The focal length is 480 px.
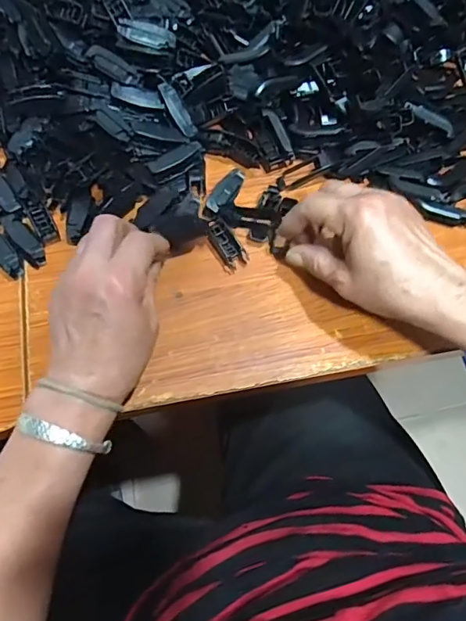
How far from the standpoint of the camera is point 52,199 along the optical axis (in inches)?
15.72

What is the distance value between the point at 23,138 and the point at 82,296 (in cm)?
18.4

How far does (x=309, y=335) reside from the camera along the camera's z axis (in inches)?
14.94

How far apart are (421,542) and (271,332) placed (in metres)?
0.18

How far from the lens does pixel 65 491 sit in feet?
0.97

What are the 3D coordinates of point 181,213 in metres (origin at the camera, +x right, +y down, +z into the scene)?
(-0.043, -0.082, 0.402)

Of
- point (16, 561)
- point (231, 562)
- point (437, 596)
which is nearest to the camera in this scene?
point (437, 596)

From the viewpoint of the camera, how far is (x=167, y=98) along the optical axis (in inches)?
15.87

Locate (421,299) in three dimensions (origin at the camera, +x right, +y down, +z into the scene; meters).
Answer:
(0.119, -0.007, 0.301)

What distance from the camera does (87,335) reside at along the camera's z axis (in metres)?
0.31

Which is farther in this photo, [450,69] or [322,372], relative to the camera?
[450,69]

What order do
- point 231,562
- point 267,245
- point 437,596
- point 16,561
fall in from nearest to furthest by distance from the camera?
point 437,596 → point 16,561 → point 231,562 → point 267,245

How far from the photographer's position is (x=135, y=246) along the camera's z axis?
0.33 metres

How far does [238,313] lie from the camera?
15.22 inches

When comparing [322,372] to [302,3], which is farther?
[302,3]

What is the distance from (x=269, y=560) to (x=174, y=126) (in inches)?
13.97

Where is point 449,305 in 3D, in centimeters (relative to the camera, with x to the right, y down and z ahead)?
(13.5, -0.3, 29.6)

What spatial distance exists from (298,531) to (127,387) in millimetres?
166

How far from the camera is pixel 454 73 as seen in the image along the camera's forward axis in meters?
0.47

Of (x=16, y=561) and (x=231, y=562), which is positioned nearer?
(x=16, y=561)

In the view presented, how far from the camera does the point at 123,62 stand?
39.9 centimetres

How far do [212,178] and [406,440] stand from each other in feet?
1.03

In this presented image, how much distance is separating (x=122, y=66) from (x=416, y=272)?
0.29m
